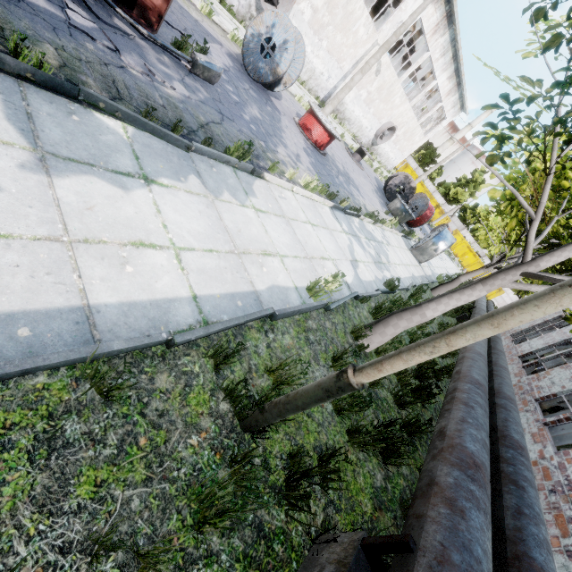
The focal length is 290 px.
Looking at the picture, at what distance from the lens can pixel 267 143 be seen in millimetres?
7680

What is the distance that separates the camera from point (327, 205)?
8.55 meters

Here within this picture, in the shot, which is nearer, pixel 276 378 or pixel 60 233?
pixel 60 233

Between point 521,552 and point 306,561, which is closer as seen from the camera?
point 306,561

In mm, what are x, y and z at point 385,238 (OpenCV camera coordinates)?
(4364, -2094, 12523)

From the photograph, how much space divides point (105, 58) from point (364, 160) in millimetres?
23009

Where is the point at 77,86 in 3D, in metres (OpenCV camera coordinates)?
(-2.43, -2.32, 3.32)

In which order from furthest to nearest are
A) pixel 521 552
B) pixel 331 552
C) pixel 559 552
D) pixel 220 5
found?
pixel 220 5 → pixel 559 552 → pixel 521 552 → pixel 331 552

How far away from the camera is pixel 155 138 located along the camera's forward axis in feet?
13.4

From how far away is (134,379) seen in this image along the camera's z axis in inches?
86.4

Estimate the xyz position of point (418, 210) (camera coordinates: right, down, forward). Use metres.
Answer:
(9.35, -5.32, 20.16)

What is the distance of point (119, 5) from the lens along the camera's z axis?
17.3 ft

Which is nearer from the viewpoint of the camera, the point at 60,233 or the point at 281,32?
the point at 60,233

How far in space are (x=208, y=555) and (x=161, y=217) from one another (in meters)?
3.11

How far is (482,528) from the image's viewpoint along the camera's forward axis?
212 cm

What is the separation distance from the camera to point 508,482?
362 centimetres

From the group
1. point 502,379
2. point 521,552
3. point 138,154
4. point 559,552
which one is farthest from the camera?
point 502,379

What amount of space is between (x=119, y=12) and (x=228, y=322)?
6.04 metres

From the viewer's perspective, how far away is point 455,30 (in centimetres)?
2128

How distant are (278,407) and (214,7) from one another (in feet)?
55.2

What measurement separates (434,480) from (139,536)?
2315 millimetres

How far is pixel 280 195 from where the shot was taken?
20.8 ft

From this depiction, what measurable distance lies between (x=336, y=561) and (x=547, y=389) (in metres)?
12.5
